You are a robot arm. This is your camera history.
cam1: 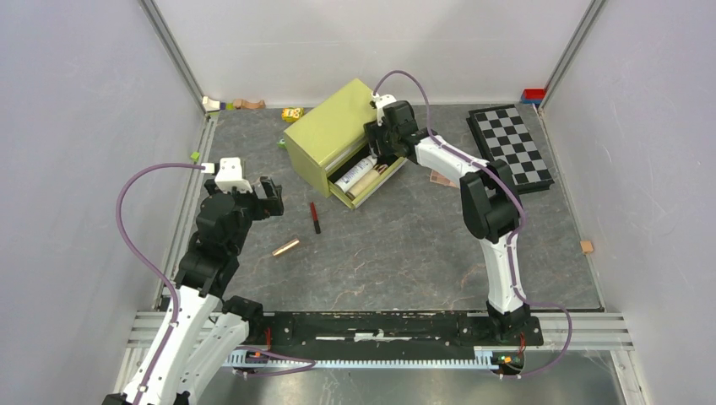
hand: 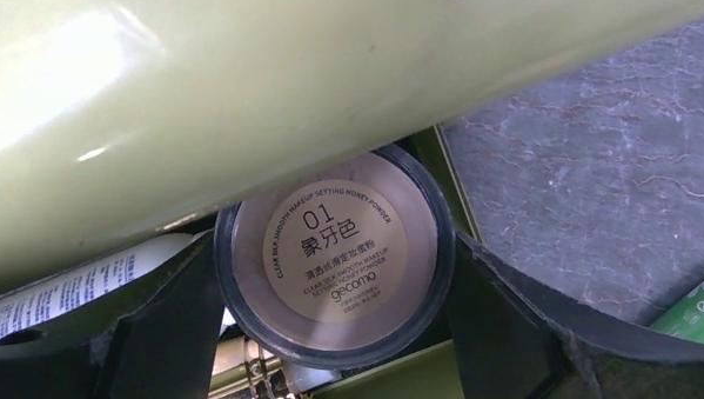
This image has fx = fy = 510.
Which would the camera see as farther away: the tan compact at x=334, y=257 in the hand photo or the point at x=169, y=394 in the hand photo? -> The tan compact at x=334, y=257 in the hand photo.
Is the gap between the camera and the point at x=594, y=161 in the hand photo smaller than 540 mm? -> Yes.
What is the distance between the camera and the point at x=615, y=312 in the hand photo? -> 222 mm.
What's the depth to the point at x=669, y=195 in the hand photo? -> 220 mm.
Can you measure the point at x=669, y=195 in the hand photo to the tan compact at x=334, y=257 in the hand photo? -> 171 mm.
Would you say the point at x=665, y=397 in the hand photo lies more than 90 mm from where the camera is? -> No.
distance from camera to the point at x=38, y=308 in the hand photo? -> 157 mm.
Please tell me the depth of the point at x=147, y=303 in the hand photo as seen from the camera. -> 88 mm.
